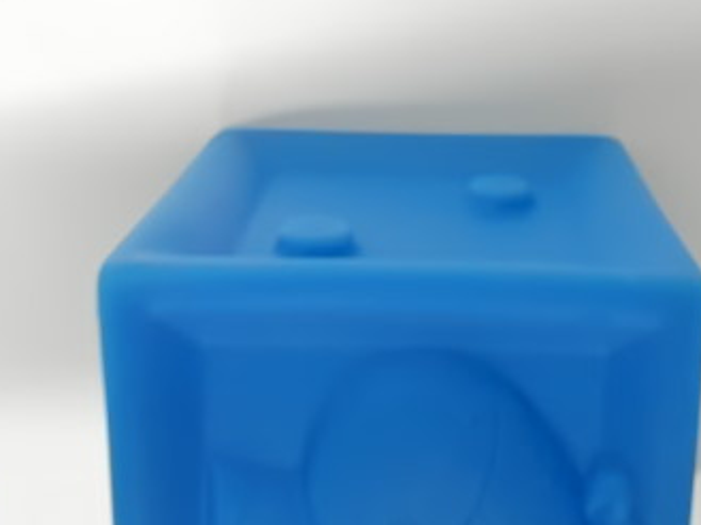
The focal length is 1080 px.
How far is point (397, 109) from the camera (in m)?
0.139
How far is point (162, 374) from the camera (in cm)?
9.4
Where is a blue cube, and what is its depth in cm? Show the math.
Position in the image: (405, 357)
Edges: (109, 424), (695, 424)
Size in pixels = 695 - 109 = 586 px
Physical size ~ 5.2 cm
Distance = focal length * physical size / size in pixels = 1080 * 5.2 / 586 = 9.6 cm
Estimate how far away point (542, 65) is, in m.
0.137
